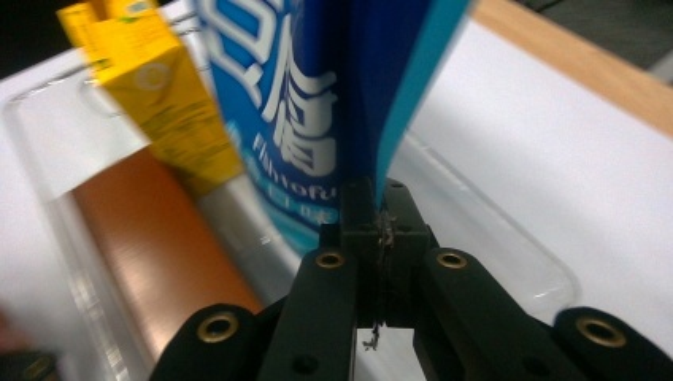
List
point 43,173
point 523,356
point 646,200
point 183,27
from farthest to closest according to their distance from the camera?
point 183,27 → point 43,173 → point 646,200 → point 523,356

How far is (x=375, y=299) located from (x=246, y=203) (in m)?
0.175

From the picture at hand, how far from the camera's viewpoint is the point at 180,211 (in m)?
0.172

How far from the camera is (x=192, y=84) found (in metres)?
0.173

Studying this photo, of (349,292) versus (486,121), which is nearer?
(349,292)

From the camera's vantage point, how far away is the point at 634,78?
30.5 centimetres

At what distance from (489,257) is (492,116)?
4.56 inches

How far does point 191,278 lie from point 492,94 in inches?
10.12

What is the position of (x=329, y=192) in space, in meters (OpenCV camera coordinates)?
(-0.002, 0.001, 0.124)

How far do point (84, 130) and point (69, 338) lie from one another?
6.37 inches

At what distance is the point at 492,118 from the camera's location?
26.7 cm

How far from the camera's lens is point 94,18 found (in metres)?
0.164

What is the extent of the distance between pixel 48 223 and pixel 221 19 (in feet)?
0.740

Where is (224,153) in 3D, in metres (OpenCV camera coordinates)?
(-0.071, -0.024, 0.221)

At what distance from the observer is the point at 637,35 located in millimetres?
1199

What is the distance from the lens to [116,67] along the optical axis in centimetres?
14.8

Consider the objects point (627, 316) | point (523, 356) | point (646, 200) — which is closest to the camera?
point (523, 356)

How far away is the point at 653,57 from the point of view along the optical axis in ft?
3.761

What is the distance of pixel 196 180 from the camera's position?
222 millimetres

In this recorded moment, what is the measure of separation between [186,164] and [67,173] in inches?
4.85

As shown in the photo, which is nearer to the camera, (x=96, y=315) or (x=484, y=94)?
(x=96, y=315)

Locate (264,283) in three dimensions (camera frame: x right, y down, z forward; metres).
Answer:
(-0.044, 0.058, 0.213)
